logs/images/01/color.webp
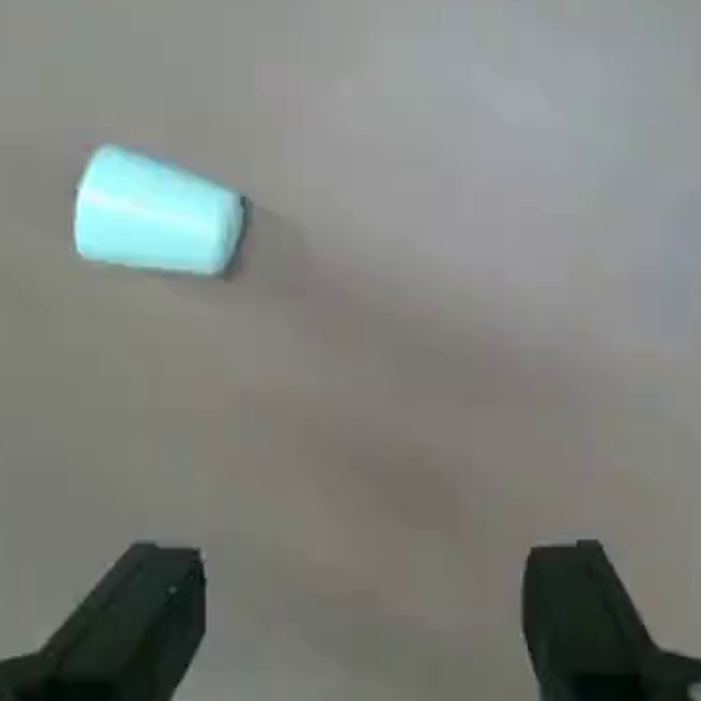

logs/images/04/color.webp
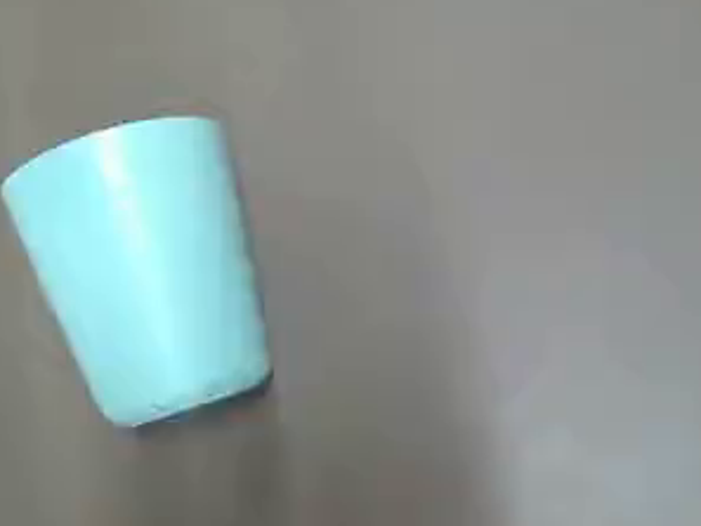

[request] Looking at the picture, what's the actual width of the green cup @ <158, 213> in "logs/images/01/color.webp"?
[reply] About 6.8 cm across.
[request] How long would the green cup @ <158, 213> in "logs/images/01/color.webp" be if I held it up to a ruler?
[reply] 10.4 cm, roughly.
